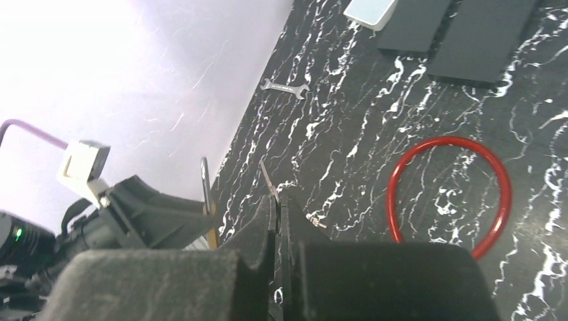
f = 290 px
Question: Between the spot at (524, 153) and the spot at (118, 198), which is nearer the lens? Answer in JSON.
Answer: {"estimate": "spot at (118, 198)"}

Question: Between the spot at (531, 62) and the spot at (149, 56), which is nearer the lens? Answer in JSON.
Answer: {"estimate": "spot at (531, 62)"}

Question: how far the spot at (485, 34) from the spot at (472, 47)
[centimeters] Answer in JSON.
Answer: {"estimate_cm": 2.4}

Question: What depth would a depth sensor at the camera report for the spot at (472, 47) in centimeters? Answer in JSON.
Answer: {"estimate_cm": 43.9}

